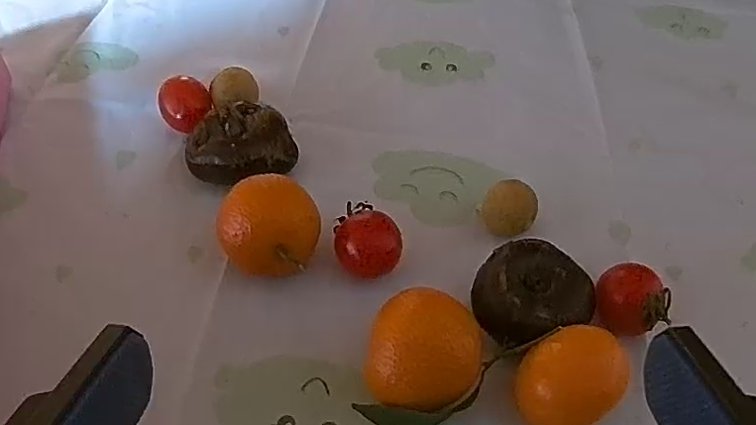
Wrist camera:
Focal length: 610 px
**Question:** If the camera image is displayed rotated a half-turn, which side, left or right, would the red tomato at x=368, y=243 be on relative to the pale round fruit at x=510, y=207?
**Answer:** Right

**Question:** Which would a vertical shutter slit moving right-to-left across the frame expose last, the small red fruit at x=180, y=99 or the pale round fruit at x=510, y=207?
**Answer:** The small red fruit

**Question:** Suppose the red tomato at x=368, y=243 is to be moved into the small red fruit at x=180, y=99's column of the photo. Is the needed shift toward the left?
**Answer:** Yes

